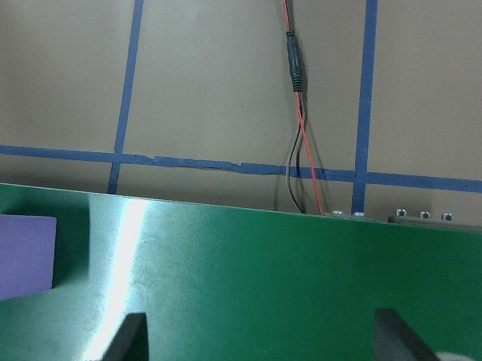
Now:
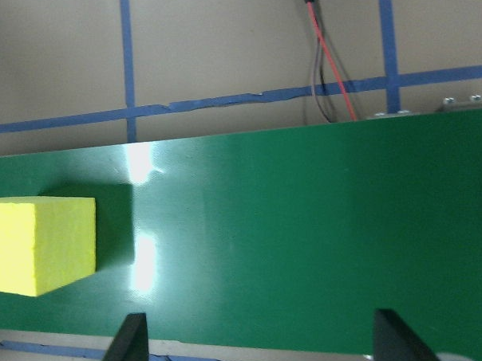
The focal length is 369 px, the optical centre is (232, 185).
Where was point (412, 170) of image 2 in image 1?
[358, 271]
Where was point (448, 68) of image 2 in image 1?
[411, 175]
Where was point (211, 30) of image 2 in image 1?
[205, 98]
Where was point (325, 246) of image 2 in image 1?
[268, 328]
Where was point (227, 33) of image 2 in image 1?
[219, 103]
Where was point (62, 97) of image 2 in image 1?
[56, 131]
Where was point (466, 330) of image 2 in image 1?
out of view
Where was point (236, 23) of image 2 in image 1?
[229, 96]
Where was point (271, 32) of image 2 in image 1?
[259, 110]
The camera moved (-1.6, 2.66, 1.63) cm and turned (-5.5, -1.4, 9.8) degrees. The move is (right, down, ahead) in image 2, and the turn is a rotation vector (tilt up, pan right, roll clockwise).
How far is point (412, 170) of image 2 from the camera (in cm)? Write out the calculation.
Same point in image 1: (358, 271)
Lens distortion: small
Corrected for the turn = (358, 271) rotated by (5.5, 1.4, -9.8) degrees = (376, 212)
Parallax in y = 212 - 170 = 42 px
Pixels from centre = 212 - 185 = 27 px
Depth = (focal length * move down - pixels from centre * move ahead) / parallax = (369 * 2.66 - 27 * 1.63) / 42 = (981.54 - 44.01) / 42 = 937.53 / 42 = 22.3 cm
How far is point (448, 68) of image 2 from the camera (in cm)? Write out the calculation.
Same point in image 1: (411, 175)
Lens distortion: small
Corrected for the turn = (411, 175) rotated by (5.5, 1.4, -9.8) degrees = (417, 107)
Parallax in y = 107 - 68 = 39 px
Pixels from centre = 107 - 185 = -78 px
Depth = (focal length * move down - pixels from centre * move ahead) / parallax = (369 * 2.66 - (-78) * 1.63) / 39 = (981.54 - (-127.14)) / 39 = 1108.68 / 39 = 28.4 cm
